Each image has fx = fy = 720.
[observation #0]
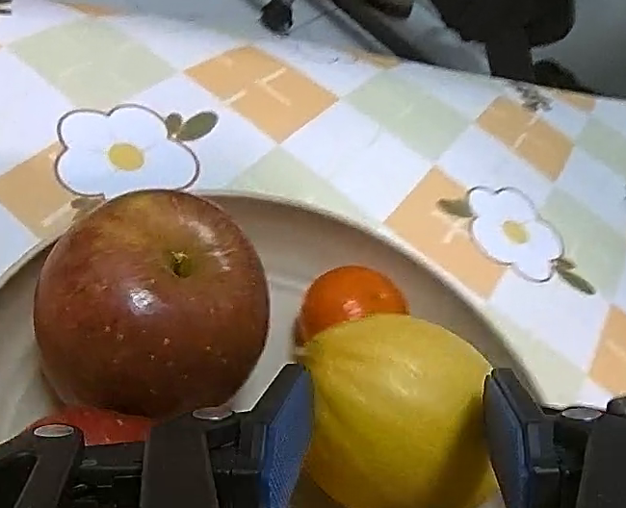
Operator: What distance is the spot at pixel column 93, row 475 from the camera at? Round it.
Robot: about 4 inches
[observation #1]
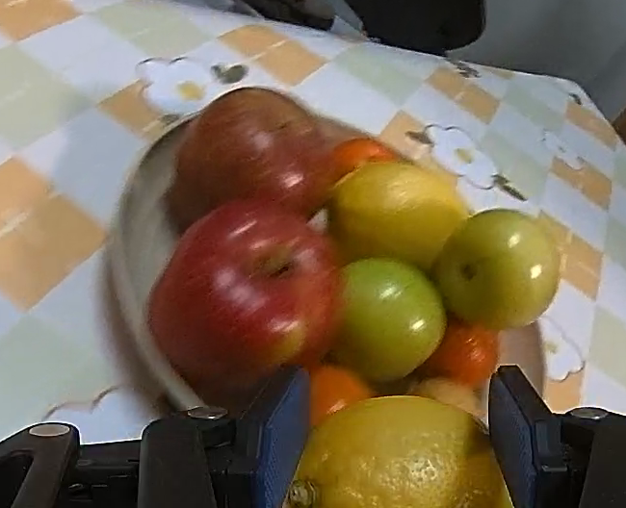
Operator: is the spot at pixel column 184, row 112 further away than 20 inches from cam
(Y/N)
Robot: N
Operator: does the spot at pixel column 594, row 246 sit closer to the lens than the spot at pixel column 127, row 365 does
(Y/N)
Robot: N
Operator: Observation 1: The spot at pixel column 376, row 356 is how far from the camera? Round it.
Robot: about 10 inches
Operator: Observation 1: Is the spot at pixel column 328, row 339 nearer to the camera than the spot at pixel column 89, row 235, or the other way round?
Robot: the spot at pixel column 328, row 339
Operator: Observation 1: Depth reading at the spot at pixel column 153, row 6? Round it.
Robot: about 15 inches
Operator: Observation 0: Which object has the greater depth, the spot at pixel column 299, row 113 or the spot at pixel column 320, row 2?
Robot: the spot at pixel column 320, row 2
